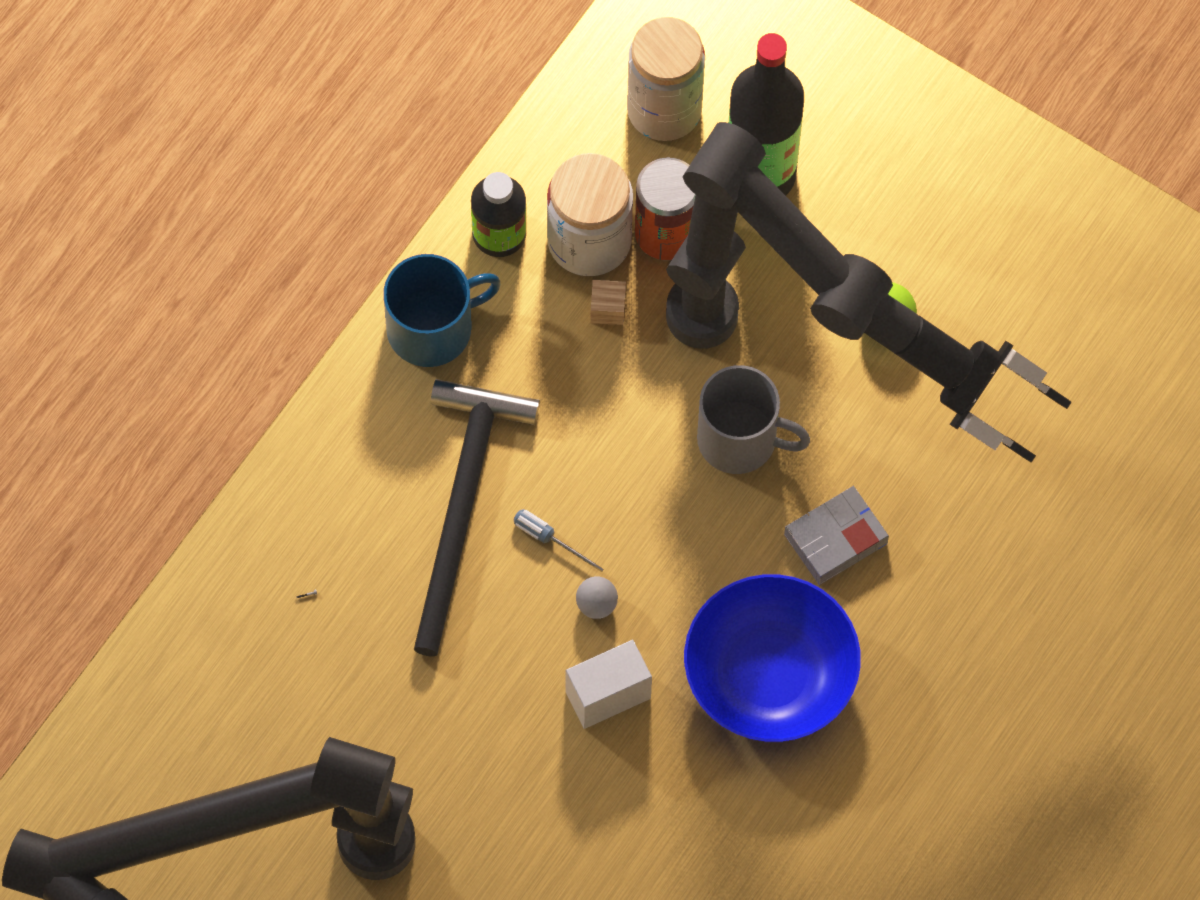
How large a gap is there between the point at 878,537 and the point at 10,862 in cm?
95.3

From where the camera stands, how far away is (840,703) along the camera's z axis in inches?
192.46

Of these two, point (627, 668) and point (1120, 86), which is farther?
point (1120, 86)

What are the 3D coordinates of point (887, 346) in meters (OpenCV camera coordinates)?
(0.281, -0.101, 4.754)

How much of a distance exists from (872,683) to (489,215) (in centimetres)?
62.4

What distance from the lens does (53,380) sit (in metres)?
5.755

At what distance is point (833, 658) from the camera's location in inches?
194.13

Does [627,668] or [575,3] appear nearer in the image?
[627,668]

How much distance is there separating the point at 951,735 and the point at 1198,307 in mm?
543

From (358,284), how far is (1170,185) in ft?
3.227

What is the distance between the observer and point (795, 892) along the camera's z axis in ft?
15.943

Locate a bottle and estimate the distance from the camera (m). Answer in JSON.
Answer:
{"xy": [771, 109], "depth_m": 4.941}

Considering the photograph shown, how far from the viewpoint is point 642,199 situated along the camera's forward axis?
500.3cm

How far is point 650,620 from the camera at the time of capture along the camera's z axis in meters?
4.963

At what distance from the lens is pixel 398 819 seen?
15.513 ft

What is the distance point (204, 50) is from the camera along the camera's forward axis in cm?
591.4

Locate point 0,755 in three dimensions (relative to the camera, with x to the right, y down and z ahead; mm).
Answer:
(-688, 351, 5585)

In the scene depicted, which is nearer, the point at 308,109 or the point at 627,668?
the point at 627,668

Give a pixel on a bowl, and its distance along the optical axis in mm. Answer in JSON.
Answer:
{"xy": [772, 657], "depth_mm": 4946}
